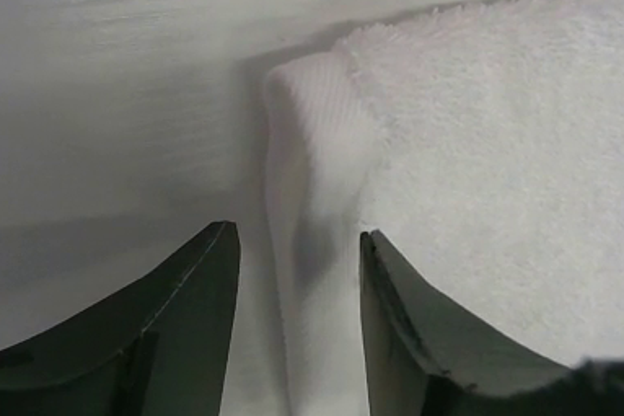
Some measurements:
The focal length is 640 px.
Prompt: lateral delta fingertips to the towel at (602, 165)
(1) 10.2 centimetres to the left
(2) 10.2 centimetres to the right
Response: (2) 10.2 centimetres to the right

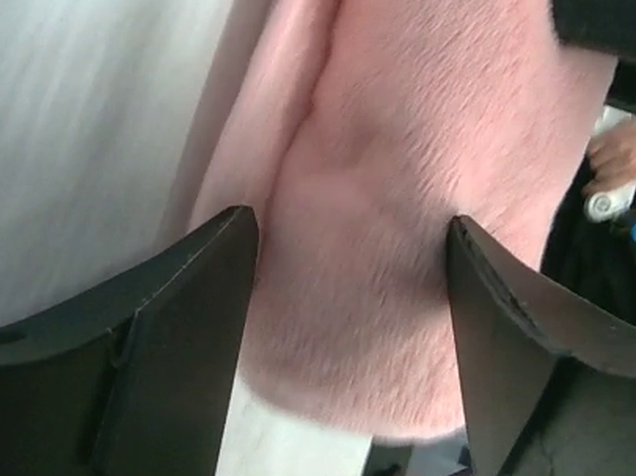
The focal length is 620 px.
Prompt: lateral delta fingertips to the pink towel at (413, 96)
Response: 1.5 centimetres to the right

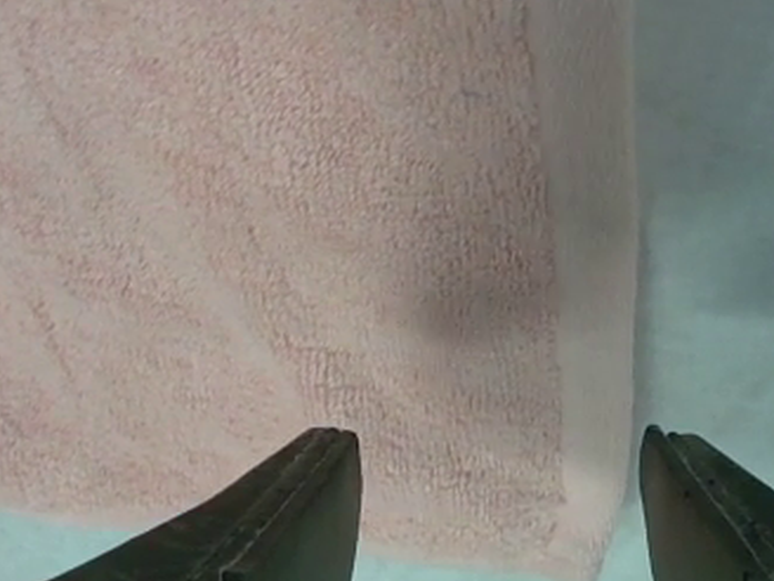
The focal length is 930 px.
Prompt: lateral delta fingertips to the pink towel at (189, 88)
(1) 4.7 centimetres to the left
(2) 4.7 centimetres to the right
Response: (1) 4.7 centimetres to the left

